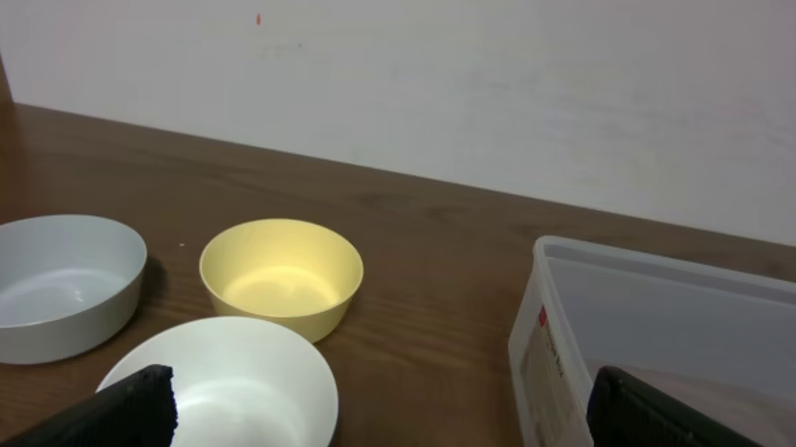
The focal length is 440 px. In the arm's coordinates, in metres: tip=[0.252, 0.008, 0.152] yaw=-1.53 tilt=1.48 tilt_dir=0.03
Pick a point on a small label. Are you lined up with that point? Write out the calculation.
Small label: at (542, 345)
Going straight down, the gripper lands: below the picture
Error right in the picture ≈ 0.115 m
Error up in the picture ≈ 0.120 m
Picture right, in the arm's axes = (cos(yaw), sin(yaw)) = (cos(-1.53), sin(-1.53)) = (0.041, -0.999)
Picture up, in the arm's axes = (-sin(yaw), cos(yaw)) = (0.999, 0.041)
Move = error right · picture right + error up · picture up = 0.115 · (0.041, -0.999) + 0.120 · (0.999, 0.041) = (0.125, -0.110) m
Goal = tip + move = (0.252, 0.008) + (0.125, -0.110) = (0.377, -0.102) m
Distance to move = √(0.125² + (-0.110)²) = 0.167 m
Lined up (within 0.02 m)? 0.167 ≥ 0.02, so no
